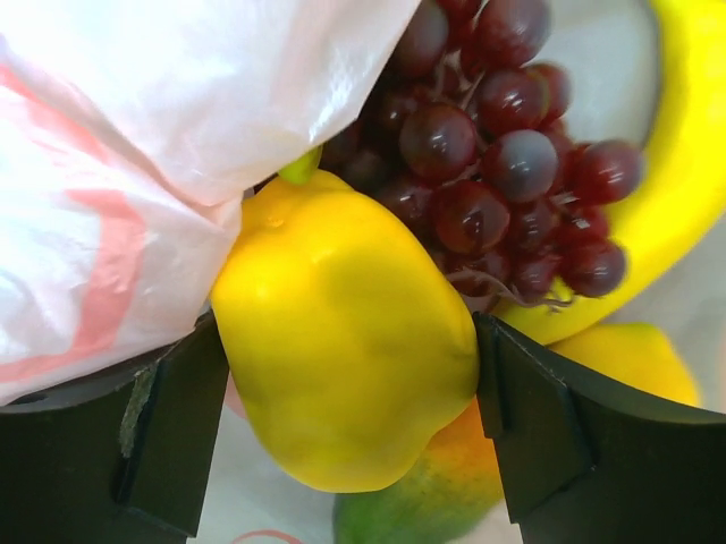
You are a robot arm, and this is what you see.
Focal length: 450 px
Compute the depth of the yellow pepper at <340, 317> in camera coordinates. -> Approximately 0.109 m.
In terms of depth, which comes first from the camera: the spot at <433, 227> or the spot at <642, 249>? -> The spot at <433, 227> is in front.
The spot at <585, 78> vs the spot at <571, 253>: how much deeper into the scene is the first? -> Roughly 0.039 m farther from the camera.
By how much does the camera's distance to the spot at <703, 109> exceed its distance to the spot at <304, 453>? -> My estimate is 0.047 m.
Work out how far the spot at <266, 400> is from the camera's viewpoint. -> Estimated at 0.115 m.
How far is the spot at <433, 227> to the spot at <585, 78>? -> Straight line: 0.104 m.
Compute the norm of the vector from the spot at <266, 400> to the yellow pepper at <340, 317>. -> About 0.030 m, straight-line.
